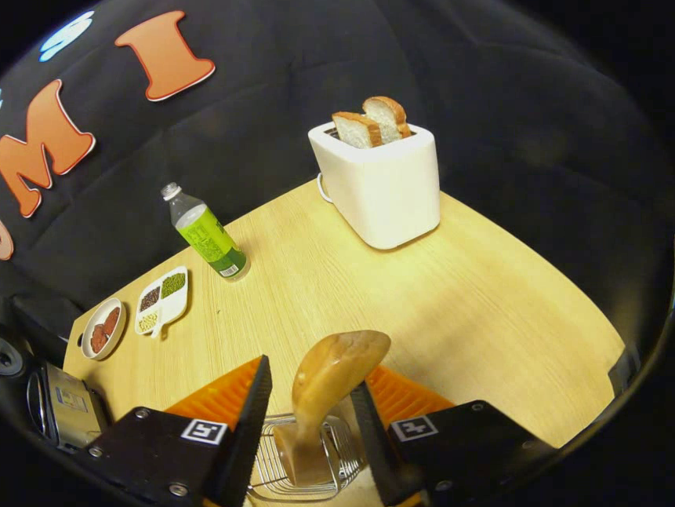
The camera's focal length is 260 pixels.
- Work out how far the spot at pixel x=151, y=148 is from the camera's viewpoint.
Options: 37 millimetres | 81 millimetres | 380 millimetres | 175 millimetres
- 380 millimetres
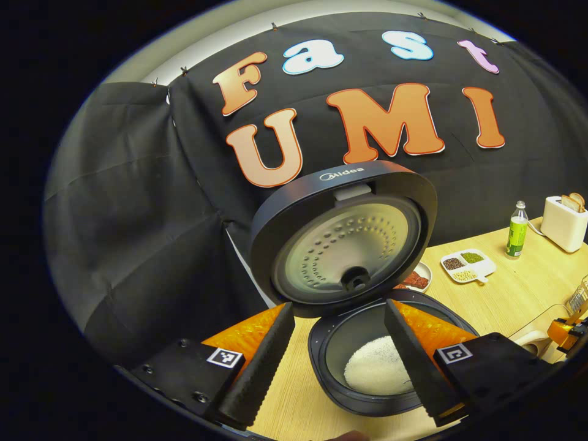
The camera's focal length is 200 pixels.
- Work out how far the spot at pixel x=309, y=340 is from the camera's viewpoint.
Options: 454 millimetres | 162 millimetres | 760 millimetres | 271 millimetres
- 271 millimetres
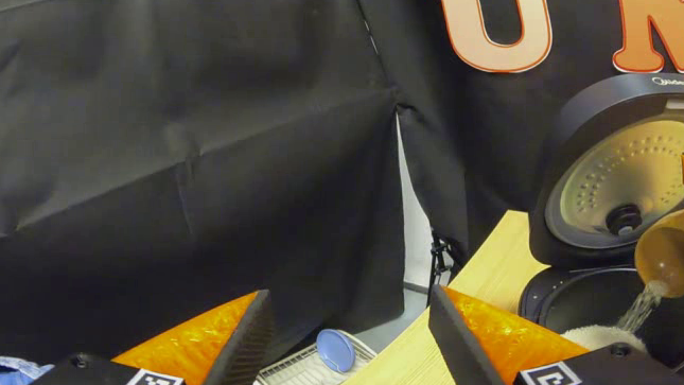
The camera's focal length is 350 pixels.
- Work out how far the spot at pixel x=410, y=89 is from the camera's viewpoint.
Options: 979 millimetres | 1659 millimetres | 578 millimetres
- 979 millimetres
